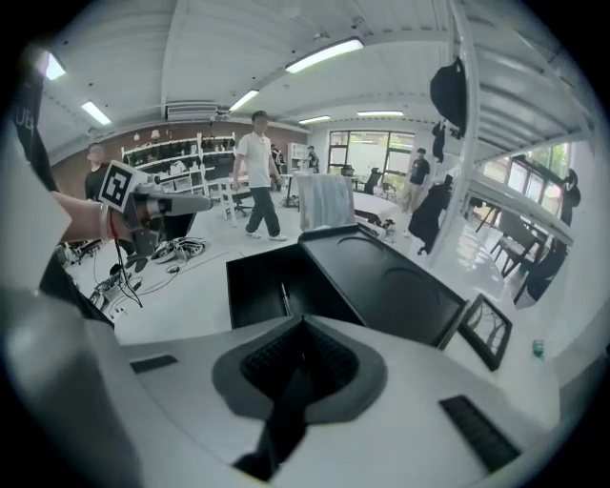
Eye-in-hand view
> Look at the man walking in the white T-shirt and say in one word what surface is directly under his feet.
Floor
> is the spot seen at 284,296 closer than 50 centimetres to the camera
Yes.
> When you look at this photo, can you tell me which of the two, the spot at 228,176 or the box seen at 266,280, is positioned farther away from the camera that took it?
The spot at 228,176.
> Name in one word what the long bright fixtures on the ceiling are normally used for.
Lighting
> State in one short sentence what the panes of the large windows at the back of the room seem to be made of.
They seem to be made of glass.
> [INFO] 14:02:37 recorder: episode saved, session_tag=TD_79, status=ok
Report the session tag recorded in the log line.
The session tag is TD_79.
